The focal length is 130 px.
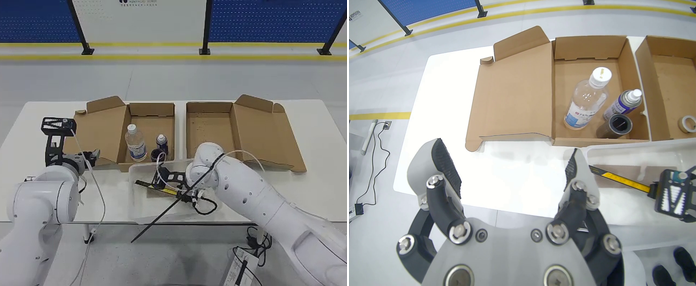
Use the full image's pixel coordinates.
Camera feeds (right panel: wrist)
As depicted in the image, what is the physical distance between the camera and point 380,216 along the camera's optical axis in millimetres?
1254

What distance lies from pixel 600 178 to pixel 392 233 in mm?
1848

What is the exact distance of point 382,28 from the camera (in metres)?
2.31

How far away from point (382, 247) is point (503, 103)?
1.92 metres

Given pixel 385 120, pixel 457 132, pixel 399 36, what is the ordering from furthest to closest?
pixel 399 36 → pixel 385 120 → pixel 457 132

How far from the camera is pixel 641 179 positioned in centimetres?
30.9

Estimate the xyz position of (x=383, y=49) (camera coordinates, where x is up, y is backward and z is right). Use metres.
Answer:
(1.779, -2.145, -2.437)

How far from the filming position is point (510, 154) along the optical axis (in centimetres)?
39.3

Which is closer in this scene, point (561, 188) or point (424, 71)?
point (561, 188)

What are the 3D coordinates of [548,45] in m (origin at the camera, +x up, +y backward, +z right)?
(0.303, -0.382, 0.107)

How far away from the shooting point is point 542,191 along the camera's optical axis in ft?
1.15

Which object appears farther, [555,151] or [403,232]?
[403,232]

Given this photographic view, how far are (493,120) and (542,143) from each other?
16.4cm

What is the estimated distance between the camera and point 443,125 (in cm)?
46.5

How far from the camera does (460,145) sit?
0.43m

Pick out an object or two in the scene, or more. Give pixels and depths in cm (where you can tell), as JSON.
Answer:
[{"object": "black cylinder", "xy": [616, 125], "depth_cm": 29.8}, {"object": "water bottle", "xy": [587, 100]}, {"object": "caliper", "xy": [620, 180], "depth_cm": 29.5}, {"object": "small ring", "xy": [687, 123]}, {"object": "spray can", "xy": [622, 104], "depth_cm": 27.7}]

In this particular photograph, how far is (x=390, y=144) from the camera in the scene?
148.3 cm

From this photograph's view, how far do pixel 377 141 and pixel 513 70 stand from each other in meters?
2.07
